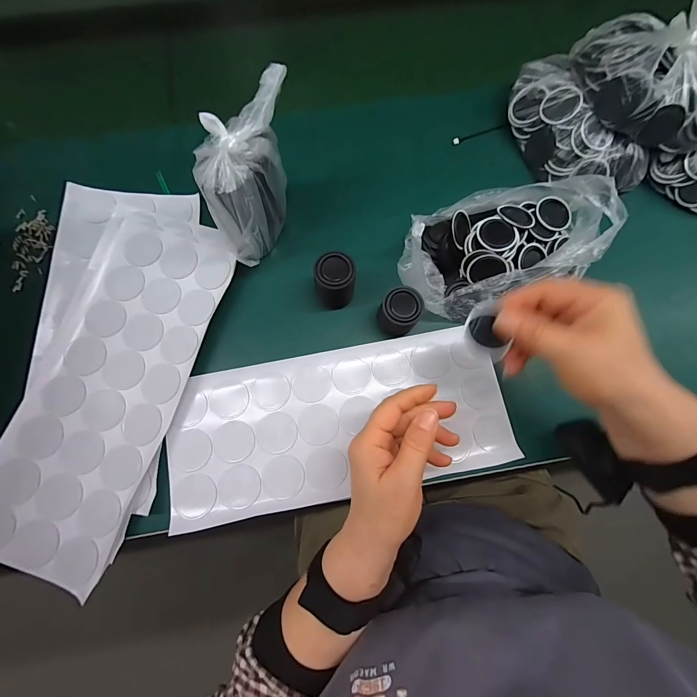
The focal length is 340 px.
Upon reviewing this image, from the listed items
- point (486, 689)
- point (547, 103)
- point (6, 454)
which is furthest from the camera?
point (547, 103)

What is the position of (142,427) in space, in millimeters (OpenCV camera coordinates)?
(-194, 75, 321)

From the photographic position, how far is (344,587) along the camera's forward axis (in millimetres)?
245

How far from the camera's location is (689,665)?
0.657ft

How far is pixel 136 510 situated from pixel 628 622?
0.389m

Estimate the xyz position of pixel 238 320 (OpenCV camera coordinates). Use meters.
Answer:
(-0.113, -0.028, 0.347)

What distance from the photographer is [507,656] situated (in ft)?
0.713

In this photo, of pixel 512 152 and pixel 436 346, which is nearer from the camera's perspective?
pixel 436 346

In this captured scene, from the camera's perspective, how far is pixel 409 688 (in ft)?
0.689

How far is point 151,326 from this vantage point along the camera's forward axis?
1.133 feet

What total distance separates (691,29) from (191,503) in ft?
2.065

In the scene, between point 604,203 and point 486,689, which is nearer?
point 486,689

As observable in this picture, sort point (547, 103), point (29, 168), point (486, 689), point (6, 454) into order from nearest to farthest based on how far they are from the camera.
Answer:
point (486, 689)
point (6, 454)
point (547, 103)
point (29, 168)

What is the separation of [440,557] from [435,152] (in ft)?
1.523

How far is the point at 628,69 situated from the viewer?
0.326 meters

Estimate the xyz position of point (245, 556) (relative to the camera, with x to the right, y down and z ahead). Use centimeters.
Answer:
(-25.2, 50.7, 82.6)

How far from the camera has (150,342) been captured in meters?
0.342

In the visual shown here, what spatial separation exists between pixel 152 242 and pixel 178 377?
6.05 inches

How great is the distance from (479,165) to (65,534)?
22.69 inches

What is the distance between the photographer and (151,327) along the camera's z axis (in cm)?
34.5

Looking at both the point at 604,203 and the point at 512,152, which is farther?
the point at 512,152

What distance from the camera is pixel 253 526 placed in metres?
0.871

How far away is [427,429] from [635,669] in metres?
0.176
